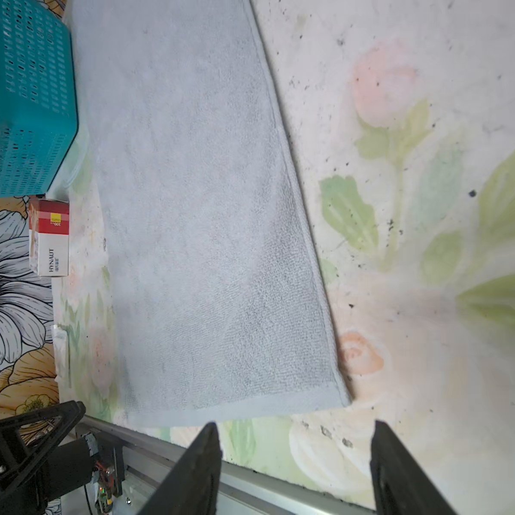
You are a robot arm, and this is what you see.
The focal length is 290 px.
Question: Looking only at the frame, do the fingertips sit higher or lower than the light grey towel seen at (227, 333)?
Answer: lower

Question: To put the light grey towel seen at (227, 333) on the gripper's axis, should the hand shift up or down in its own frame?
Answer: down

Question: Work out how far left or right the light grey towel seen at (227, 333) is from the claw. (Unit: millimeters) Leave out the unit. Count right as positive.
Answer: -54

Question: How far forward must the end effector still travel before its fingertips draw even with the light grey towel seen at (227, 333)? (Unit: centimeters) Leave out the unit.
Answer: 13.2

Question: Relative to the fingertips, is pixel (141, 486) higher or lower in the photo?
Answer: lower

